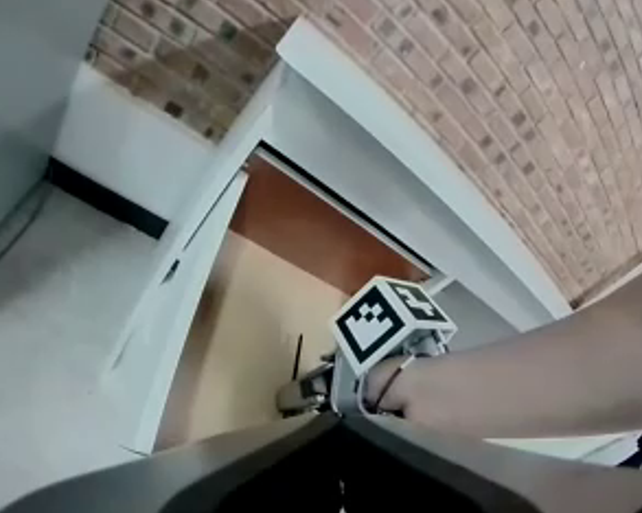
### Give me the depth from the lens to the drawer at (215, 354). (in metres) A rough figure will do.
Roughly 0.34 m

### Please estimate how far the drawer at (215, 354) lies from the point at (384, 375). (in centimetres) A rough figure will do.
Roughly 18 cm

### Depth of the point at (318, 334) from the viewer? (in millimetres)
Roughly 439 mm

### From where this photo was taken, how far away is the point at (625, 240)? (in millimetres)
Roughly 1203 mm

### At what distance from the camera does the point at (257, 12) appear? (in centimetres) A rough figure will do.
Roughly 64 cm

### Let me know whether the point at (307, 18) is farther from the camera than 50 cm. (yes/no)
Yes

